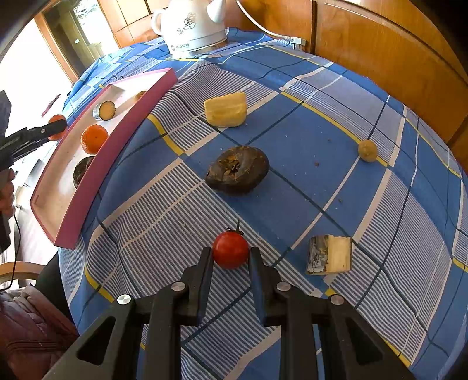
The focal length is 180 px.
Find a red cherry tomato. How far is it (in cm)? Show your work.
Position in the image: (230, 253)
Endpoints: (223, 232), (237, 267)
Span in the image = √((237 − 223)² + (267 − 232)²) = 38 px
Actual span ≈ 2.6 cm
Depth = focal length × actual span / span in the image = 180 × 2.6 / 38 = 12.3 cm
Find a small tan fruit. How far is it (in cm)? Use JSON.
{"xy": [367, 150], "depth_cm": 14.0}
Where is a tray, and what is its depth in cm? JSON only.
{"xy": [88, 187], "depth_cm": 15.4}
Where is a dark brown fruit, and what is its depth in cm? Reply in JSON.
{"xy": [237, 173], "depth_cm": 12.7}
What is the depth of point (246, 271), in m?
0.127
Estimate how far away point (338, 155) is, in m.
0.157
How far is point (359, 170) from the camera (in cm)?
14.8
